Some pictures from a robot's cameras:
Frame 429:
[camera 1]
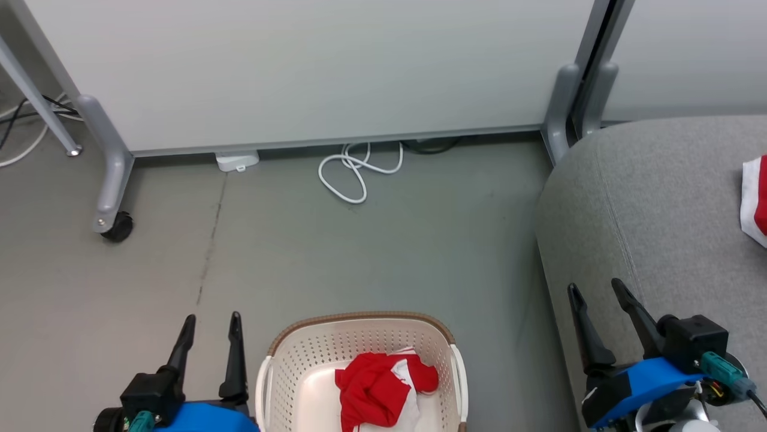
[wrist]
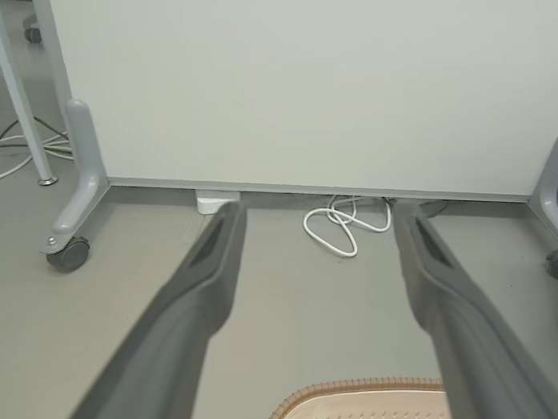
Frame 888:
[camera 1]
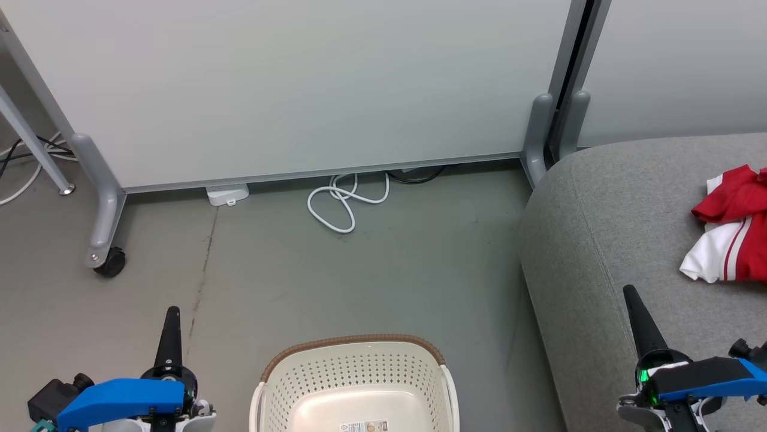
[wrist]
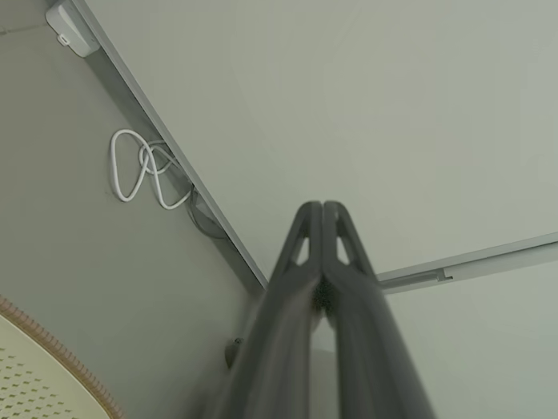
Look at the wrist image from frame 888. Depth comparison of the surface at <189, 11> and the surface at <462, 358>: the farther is the surface at <462, 358>.
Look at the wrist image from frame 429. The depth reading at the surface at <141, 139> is 79 cm.
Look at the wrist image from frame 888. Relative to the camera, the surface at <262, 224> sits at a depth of 89 cm.
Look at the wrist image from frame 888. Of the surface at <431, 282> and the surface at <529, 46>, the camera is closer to the surface at <529, 46>.
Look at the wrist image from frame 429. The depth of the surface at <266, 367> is 60 cm.
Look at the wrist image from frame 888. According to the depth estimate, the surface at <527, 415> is 110 cm from the camera.
